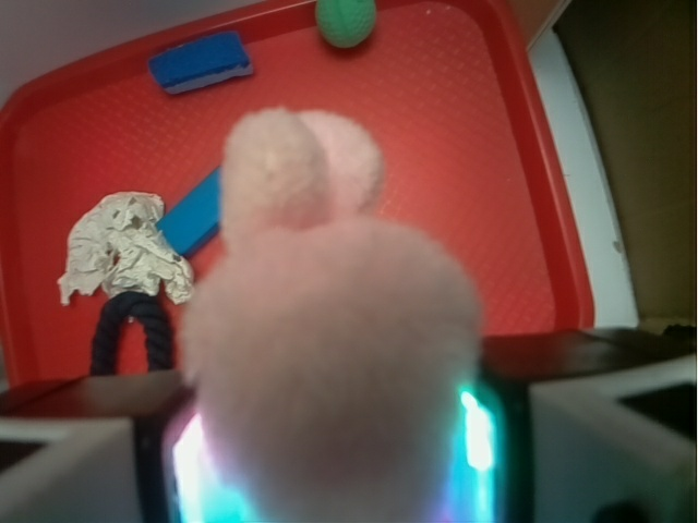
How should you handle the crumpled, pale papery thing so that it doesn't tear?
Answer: Grip it lightly and lift gently.
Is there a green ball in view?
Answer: Yes, there is.
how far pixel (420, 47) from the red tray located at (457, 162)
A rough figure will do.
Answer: ~8cm.
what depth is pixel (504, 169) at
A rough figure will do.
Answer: ~23cm.
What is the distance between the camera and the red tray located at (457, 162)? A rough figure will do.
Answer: ~23cm.
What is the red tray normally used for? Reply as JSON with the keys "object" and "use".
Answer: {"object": "red tray", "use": "carrying or holding items, such as food and dishes"}
